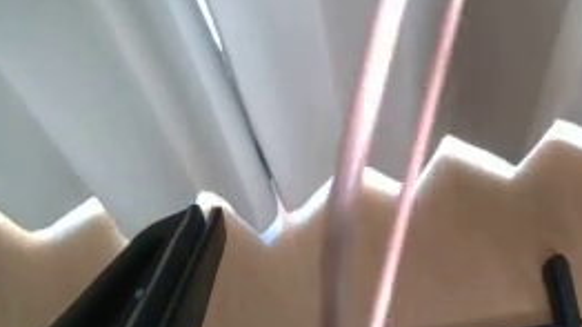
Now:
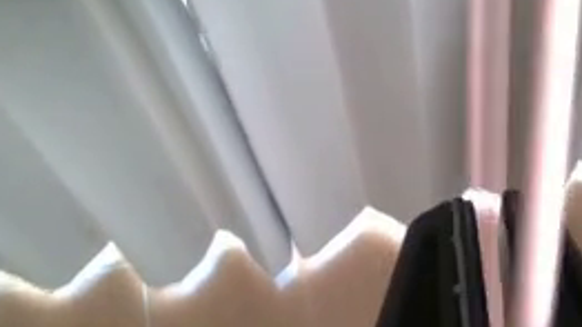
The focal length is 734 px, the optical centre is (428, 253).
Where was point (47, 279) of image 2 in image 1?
[29, 219]
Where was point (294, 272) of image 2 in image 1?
[279, 227]
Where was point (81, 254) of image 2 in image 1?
[63, 201]
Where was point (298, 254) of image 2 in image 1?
[283, 209]
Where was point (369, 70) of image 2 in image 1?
[351, 21]
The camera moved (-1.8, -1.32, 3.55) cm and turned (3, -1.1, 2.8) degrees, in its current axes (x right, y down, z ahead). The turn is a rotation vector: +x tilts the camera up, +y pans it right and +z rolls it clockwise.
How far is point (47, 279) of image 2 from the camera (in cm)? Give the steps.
Same point in image 1: (29, 219)
Lens distortion: small
Corrected for the turn = (29, 219) rotated by (-3, 1.1, -2.8) degrees = (47, 277)
Parallax in y = 277 - 279 = -2 px, too small to triangulate
Estimated depth ≈ 107.2 cm
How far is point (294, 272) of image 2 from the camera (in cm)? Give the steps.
Same point in image 1: (279, 227)
Lens distortion: small
Corrected for the turn = (279, 227) rotated by (-3, 1.1, -2.8) degrees = (293, 272)
Parallax in x = 293 - 294 = -1 px, too small to triangulate
Estimated depth ≈ 120.6 cm
